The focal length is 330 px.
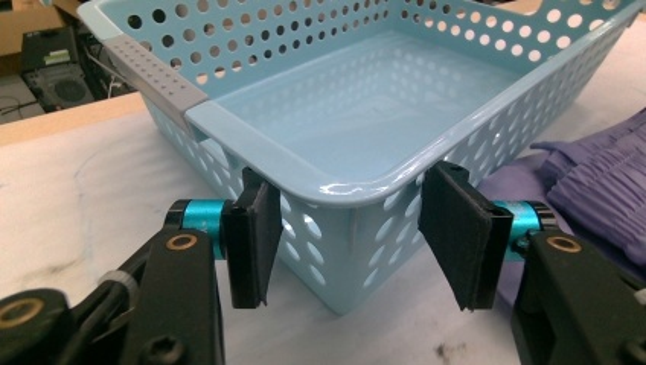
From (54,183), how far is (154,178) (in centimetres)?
6.1

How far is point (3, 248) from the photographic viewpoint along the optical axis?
0.546ft

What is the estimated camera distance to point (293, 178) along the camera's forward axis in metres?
0.081

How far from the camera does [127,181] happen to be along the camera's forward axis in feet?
0.656

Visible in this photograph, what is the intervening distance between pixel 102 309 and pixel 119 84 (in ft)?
4.858

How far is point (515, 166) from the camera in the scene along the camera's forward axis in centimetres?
17.9

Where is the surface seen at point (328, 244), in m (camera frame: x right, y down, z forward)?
(0.002, 0.018, 0.096)

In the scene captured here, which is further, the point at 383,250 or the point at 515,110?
the point at 515,110

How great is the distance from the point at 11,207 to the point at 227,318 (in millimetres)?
150

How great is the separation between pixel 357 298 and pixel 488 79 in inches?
9.22

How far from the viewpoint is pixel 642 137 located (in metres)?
0.178

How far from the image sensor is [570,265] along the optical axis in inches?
2.41

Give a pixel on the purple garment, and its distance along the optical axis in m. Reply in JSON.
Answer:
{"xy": [594, 183], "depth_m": 0.150}

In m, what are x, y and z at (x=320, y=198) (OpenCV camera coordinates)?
(-0.001, 0.004, 0.076)

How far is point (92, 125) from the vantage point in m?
0.243

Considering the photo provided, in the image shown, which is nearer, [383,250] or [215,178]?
[383,250]

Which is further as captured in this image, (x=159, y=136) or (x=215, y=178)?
(x=159, y=136)

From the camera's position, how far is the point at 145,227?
17.5 cm
